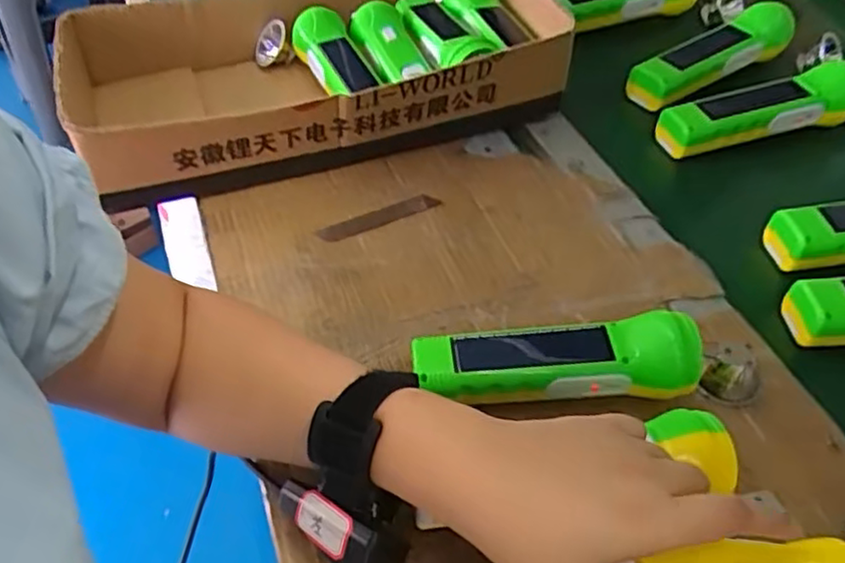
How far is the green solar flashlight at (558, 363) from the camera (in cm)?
40.9
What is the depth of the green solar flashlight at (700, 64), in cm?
63.8
